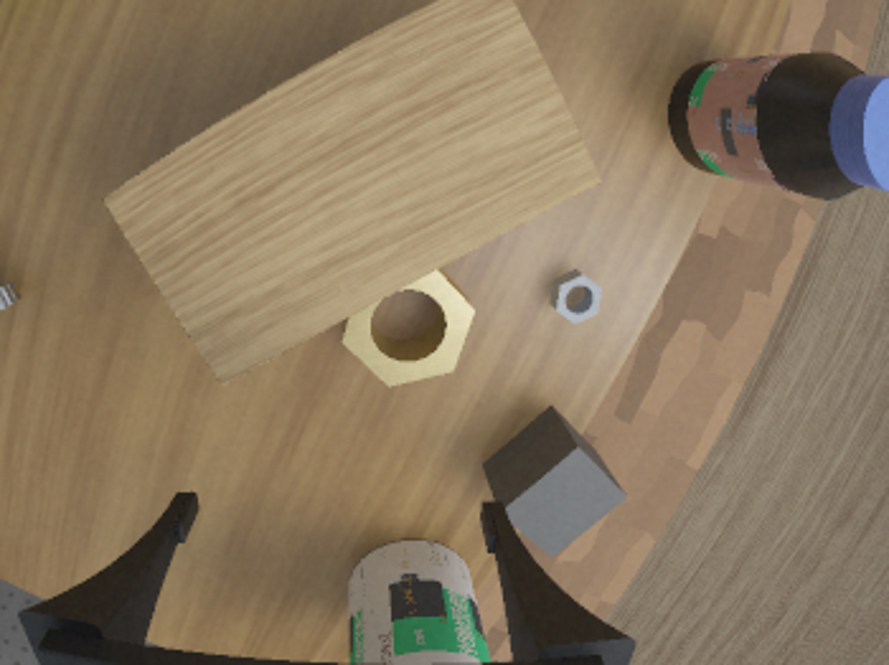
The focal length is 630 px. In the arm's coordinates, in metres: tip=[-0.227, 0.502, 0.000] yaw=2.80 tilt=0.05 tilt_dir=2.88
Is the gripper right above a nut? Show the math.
Nut: at (422, 348)
Where the gripper would land: (342, 371)
Error right in the image ≈ 0.027 m
Error up in the image ≈ 0.014 m
Image right, in the arm's axes = (cos(yaw), sin(yaw)) = (cos(2.80), sin(2.80)) = (-0.942, 0.335)
Image up, in the arm's axes = (-sin(yaw), cos(yaw)) = (-0.335, -0.942)
Move = error right × image right + error up × image up = 0.027 × (-0.942, 0.335) + 0.014 × (-0.335, -0.942) = (-0.030, -0.004) m
Target = tip + move = (-0.227, 0.502) + (-0.030, -0.004) = (-0.257, 0.498) m
Distance to move = √((-0.030)² + (-0.004)²) = 0.030 m
Lined up (within 0.02 m)? 0.030 ≥ 0.02, so no
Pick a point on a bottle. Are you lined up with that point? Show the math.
Bottle: at (801, 125)
Where the gripper would land: (342, 371)
Error right in the image ≈ 0.119 m
Error up in the image ≈ 0.099 m
Image right, in the arm's axes = (cos(yaw), sin(yaw)) = (cos(2.80), sin(2.80)) = (-0.942, 0.335)
Image up, in the arm's axes = (-sin(yaw), cos(yaw)) = (-0.335, -0.942)
Move = error right × image right + error up × image up = 0.119 × (-0.942, 0.335) + 0.099 × (-0.335, -0.942) = (-0.145, -0.053) m
Target = tip + move = (-0.227, 0.502) + (-0.145, -0.053) = (-0.372, 0.449) m
Distance to move = √((-0.145)² + (-0.053)²) = 0.154 m
Lined up (within 0.02 m)? 0.154 ≥ 0.02, so no
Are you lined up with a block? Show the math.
Block: at (354, 178)
Where the gripper would land: (342, 371)
Error right in the image ≈ 0.004 m
Error up in the image ≈ 0.076 m
Image right, in the arm's axes = (cos(yaw), sin(yaw)) = (cos(2.80), sin(2.80)) = (-0.942, 0.335)
Image up, in the arm's axes = (-sin(yaw), cos(yaw)) = (-0.335, -0.942)
Move = error right × image right + error up × image up = 0.004 × (-0.942, 0.335) + 0.076 × (-0.335, -0.942) = (-0.029, -0.070) m
Target = tip + move = (-0.227, 0.502) + (-0.029, -0.070) = (-0.256, 0.432) m
Distance to move = √((-0.029)² + (-0.070)²) = 0.076 m
Lined up (within 0.02 m)? 0.076 ≥ 0.02, so no
